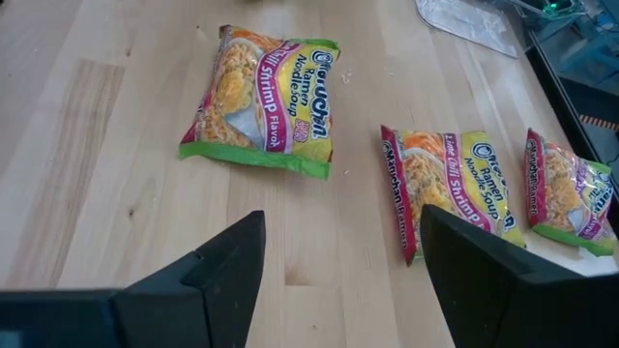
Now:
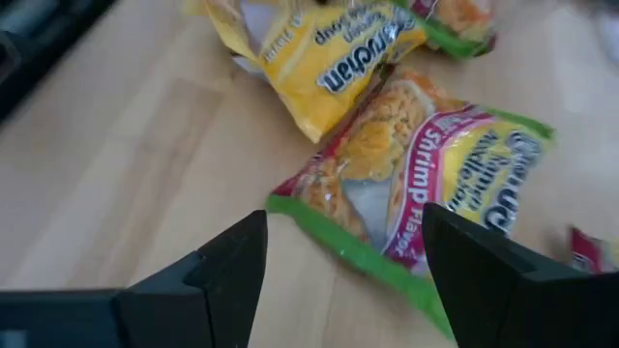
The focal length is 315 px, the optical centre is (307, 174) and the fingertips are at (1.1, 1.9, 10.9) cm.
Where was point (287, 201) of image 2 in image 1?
[194, 145]
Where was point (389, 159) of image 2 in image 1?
[245, 92]
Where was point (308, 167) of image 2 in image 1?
[198, 117]
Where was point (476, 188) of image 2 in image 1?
[302, 92]
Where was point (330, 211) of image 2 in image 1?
[223, 138]
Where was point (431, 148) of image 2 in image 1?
[269, 77]
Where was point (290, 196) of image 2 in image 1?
[194, 141]
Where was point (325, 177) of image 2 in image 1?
[211, 119]
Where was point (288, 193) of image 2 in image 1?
[192, 139]
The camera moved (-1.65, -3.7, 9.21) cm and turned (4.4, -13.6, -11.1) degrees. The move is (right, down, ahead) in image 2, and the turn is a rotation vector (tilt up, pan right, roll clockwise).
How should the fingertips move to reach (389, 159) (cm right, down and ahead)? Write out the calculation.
Same point in image 1: (245, 92)
Lens distortion: small
With the camera's turn undone = (245, 92) rotated by (-4.4, 13.6, 11.1) degrees = (335, 115)
Shift in x = 335 - 389 = -54 px
Pixels from centre = 335 - 307 = 28 px
Depth = (focal length · move right - pixels from centre · move ahead) / shift = (315 · (-1.65) - 28 · 9.21) / (-54) = (-519.75 - 257.88) / (-54) = -777.63 / (-54) = 14.4 cm
Right of the camera = (x - centre x) · depth / focal length = (389 - 307) · 14.4 / 315 = 3.7 cm
Down from the camera = (y - centre y) · depth / focal length = (159 - 174) · 14.4 / 315 = -0.7 cm
From the fingertips = (right, down, depth) - fingertips = (3.7, -0.7, 14.4) - (1.1, 1.9, 10.9) = (2.6, -2.6, 3.5) cm
Would the fingertips close on that exact spot? no
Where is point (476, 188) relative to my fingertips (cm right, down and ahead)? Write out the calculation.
Same point in image 1: (302, 92)
Lens distortion: small
With the camera's turn undone = (302, 92) rotated by (-4.4, 13.6, 11.1) degrees = (391, 123)
Shift in x = 391 - 476 = -85 px
Pixels from centre = 391 - 307 = 84 px
Depth = (focal length · move right - pixels from centre · move ahead) / shift = (315 · (-1.65) - 84 · 9.21) / (-85) = (-519.75 - 773.64) / (-85) = -1293.39 / (-85) = 15.2 cm
Right of the camera = (x - centre x) · depth / focal length = (476 - 307) · 15.2 / 315 = 8.2 cm
Down from the camera = (y - centre y) · depth / focal length = (188 - 174) · 15.2 / 315 = 0.7 cm
From the fingertips = (right, down, depth) - fingertips = (8.2, 0.7, 15.2) - (1.1, 1.9, 10.9) = (7.1, -1.2, 4.3) cm
Would the fingertips close on that exact spot? no
